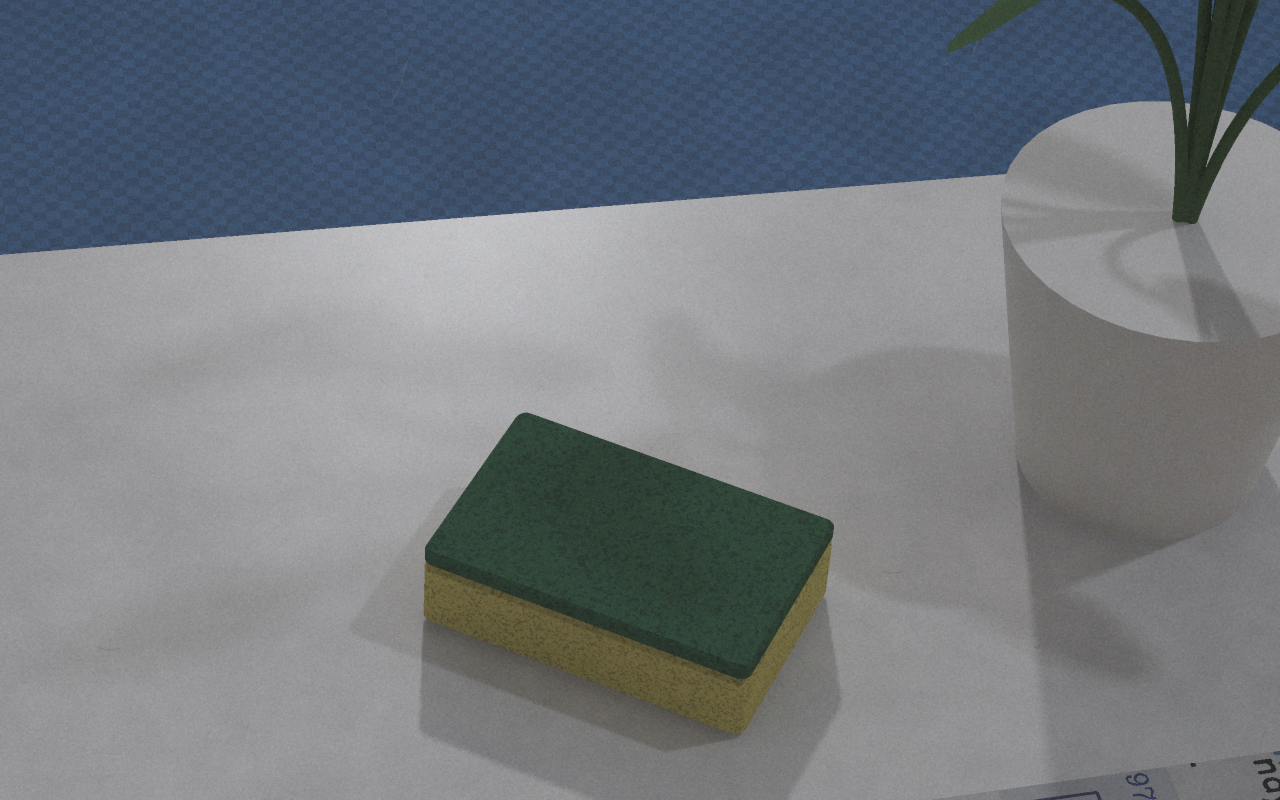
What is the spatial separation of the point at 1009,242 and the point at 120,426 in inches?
11.33

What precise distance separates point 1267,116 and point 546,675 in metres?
1.342

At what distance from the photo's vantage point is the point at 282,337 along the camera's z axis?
1.256 metres

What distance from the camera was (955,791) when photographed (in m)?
1.131

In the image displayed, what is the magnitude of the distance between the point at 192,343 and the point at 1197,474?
0.326m

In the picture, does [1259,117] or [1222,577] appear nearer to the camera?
[1222,577]

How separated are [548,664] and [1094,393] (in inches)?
7.22

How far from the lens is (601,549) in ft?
3.776

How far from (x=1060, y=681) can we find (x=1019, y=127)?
4.093 ft

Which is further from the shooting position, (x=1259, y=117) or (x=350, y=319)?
(x=1259, y=117)

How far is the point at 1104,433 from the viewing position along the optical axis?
3.852ft

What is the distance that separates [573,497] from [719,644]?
73 millimetres

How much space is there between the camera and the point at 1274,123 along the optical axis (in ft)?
7.870

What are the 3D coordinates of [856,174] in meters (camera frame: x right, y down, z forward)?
(0.131, -0.137, 2.341)

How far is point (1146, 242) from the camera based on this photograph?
1.161 m

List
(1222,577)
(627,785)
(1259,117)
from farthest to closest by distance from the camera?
(1259,117)
(1222,577)
(627,785)

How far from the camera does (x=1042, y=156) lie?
1187 millimetres

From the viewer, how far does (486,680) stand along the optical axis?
3.781 ft

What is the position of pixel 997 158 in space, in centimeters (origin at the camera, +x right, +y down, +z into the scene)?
(21.9, -14.8, 235.9)

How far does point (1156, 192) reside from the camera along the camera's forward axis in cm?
117.8

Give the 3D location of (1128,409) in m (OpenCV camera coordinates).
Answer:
(0.147, 0.003, 1.161)

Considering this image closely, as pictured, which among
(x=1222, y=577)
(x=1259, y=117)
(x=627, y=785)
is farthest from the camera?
(x=1259, y=117)

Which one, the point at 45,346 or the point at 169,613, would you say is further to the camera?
the point at 45,346
